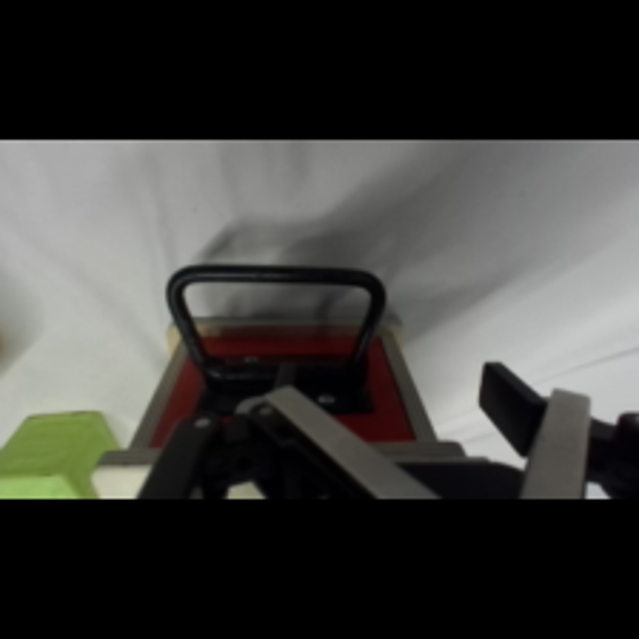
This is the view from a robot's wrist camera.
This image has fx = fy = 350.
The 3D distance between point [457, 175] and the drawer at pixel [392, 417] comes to 132 mm.
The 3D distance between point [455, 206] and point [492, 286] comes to 62 mm.
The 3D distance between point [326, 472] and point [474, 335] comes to 192 mm.
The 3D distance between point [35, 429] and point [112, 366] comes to 78 mm.
